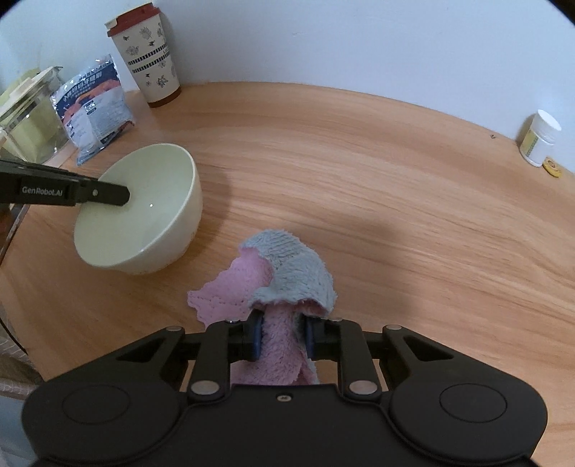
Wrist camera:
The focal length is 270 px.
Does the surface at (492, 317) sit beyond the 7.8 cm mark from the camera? yes
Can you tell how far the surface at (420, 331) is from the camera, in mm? It's 171 mm away.
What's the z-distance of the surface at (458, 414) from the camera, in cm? Maybe 4.2 cm.
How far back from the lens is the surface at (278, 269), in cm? I'd estimate 13.3 cm.
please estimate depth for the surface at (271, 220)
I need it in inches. It's 9.1 in away.
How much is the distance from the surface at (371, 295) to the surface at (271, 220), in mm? Around 104 mm, point to point.
